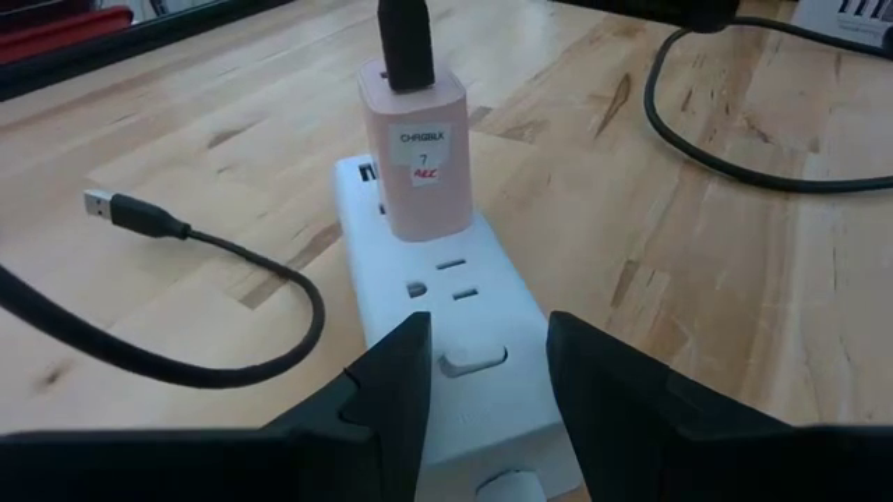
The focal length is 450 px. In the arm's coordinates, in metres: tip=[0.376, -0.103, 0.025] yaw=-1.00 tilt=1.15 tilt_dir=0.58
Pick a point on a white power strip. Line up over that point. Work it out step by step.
White power strip: pixel (454, 301)
Going straight down, the gripper lands at: (491, 341)
Gap right in the image: about -0.009 m
Gap up in the image: about 0.013 m
Image right, in the arm's axes = (cos(yaw), sin(yaw)) = (cos(-1.00), sin(-1.00)) = (0.540, -0.841)
Image up, in the arm's axes = (-sin(yaw), cos(yaw)) = (0.841, 0.540)
Move = gap right * image right + gap up * image up = -0.009 * (0.540, -0.841) + 0.013 * (0.841, 0.540) = (0.006, 0.015) m
Target = tip + move = (0.376, -0.103) + (0.006, 0.015) = (0.382, -0.088) m
Length of the move = sqrt(0.006^2 + 0.015^2) = 0.016 m
Lined up before the move (within 0.02 m)? 0.016 < 0.02, so yes
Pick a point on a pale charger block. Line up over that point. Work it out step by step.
Pale charger block: pixel (417, 176)
Going straight down, the gripper lands at: (491, 341)
Gap right in the image: about -0.019 m
Gap up in the image: about 0.041 m
Image right, in the arm's axes = (cos(yaw), sin(yaw)) = (cos(-1.00), sin(-1.00)) = (0.540, -0.841)
Image up, in the arm's axes = (-sin(yaw), cos(yaw)) = (0.841, 0.540)
Move = gap right * image right + gap up * image up = -0.019 * (0.540, -0.841) + 0.041 * (0.841, 0.540) = (0.024, 0.038) m
Target = tip + move = (0.376, -0.103) + (0.024, 0.038) = (0.400, -0.065) m
Length of the move = sqrt(0.024^2 + 0.038^2) = 0.045 m
Lined up before the move (within 0.02 m)? 0.045 >= 0.02, so no
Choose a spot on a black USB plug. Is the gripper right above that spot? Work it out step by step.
Black USB plug: pixel (405, 39)
Going straight down, the gripper lands at: (491, 341)
Gap right in the image: about -0.021 m
Gap up in the image: about 0.055 m
Image right, in the arm's axes = (cos(yaw), sin(yaw)) = (cos(-1.00), sin(-1.00)) = (0.540, -0.841)
Image up, in the arm's axes = (-sin(yaw), cos(yaw)) = (0.841, 0.540)
Move = gap right * image right + gap up * image up = -0.021 * (0.540, -0.841) + 0.055 * (0.841, 0.540) = (0.035, 0.047) m
Target = tip + move = (0.376, -0.103) + (0.035, 0.047) = (0.411, -0.056) m
Length of the move = sqrt(0.035^2 + 0.047^2) = 0.059 m
Lined up (within 0.02 m)? 0.059 >= 0.02, so no
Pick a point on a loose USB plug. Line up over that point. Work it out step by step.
Loose USB plug: pixel (113, 209)
Going straight down, the gripper lands at: (491, 341)
Gap right in the image: about -0.161 m
Gap up in the image: about 0.090 m
Image right, in the arm's axes = (cos(yaw), sin(yaw)) = (cos(-1.00), sin(-1.00)) = (0.540, -0.841)
Image up, in the arm's axes = (-sin(yaw), cos(yaw)) = (0.841, 0.540)
Move = gap right * image right + gap up * image up = -0.161 * (0.540, -0.841) + 0.090 * (0.841, 0.540) = (-0.011, 0.184) m
Target = tip + move = (0.376, -0.103) + (-0.011, 0.184) = (0.365, 0.081) m
Length of the move = sqrt((-0.011)^2 + 0.184^2) = 0.184 m
Lined up before the move (within 0.02 m)? 0.184 >= 0.02, so no
